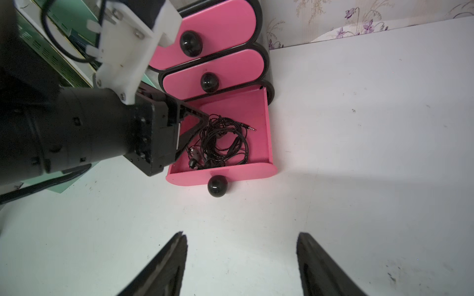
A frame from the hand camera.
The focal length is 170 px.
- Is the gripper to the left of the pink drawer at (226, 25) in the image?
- no
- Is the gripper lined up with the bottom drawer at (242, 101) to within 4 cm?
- yes
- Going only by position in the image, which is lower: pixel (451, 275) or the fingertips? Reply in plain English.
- In the image, pixel (451, 275) appears lower than the fingertips.
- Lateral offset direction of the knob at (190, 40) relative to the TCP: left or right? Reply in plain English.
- Aligning the TCP with the knob at (190, 40) requires a shift to the left.
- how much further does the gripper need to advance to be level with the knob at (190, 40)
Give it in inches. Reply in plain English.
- Looking down the gripper's axis, the fingertips are behind the knob at (190, 40) by 7.6 in.
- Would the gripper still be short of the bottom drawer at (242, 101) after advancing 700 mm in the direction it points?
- no
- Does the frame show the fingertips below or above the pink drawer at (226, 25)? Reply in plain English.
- In the frame, the fingertips are below the pink drawer at (226, 25).
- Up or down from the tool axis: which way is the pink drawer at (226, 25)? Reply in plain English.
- To aim directly at the pink drawer at (226, 25), the end effector must shift, in its own frame, up.
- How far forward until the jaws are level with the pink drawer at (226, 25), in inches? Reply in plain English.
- The forward offset of the pink drawer at (226, 25) from the gripper's fingertips along the gripper's pointing direction is 8.0 in.
